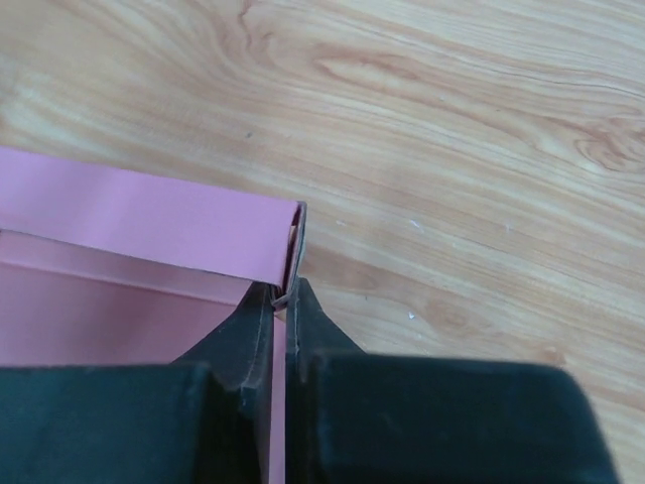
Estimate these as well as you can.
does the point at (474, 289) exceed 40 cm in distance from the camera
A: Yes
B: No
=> B
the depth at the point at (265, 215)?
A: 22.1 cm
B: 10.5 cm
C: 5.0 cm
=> B
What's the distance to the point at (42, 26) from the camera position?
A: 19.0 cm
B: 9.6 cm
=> A
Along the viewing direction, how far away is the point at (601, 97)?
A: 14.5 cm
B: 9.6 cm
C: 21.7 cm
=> C
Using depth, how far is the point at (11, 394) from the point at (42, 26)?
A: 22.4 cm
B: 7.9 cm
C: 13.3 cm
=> A
